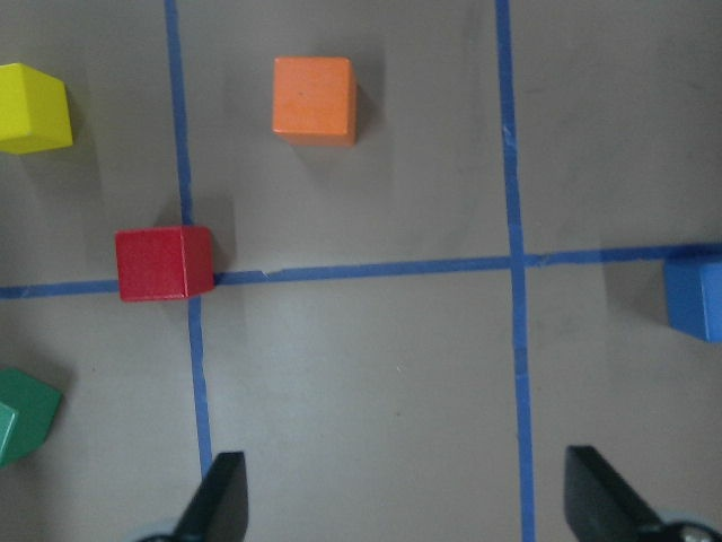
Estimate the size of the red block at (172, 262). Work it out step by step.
Real size ≈ 6.4 cm
Endpoints: (118, 266), (211, 260)
Size in the image = sqrt((211 - 118)^2 + (266 - 260)^2) = 93 px
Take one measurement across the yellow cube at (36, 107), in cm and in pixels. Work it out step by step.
Real size ≈ 5.7 cm
Endpoints: (36, 70), (36, 150)
Size in the image = 150 - 70 = 80 px
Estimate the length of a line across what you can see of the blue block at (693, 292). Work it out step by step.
Real size ≈ 5.1 cm
Endpoints: (693, 258), (693, 334)
Size in the image = 334 - 258 = 76 px
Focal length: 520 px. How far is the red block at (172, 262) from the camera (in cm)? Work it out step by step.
Distance = focal length * real size / size in the image = 520 * 6.4 / 93 = 35.8 cm
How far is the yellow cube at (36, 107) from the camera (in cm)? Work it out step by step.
Distance = focal length * real size / size in the image = 520 * 5.7 / 80 = 37.0 cm
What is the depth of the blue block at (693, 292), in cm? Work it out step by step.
Distance = focal length * real size / size in the image = 520 * 5.1 / 76 = 34.9 cm
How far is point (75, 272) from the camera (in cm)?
41.0
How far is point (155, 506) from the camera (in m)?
0.417
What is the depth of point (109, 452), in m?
0.417
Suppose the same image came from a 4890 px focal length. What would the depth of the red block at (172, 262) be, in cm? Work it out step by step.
Distance = focal length * real size / size in the image = 4890 * 6.4 / 93 = 336.5 cm
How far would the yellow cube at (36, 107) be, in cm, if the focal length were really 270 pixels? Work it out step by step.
Distance = focal length * real size / size in the image = 270 * 5.7 / 80 = 19.2 cm
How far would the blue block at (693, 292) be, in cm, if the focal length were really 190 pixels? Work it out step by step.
Distance = focal length * real size / size in the image = 190 * 5.1 / 76 = 12.7 cm
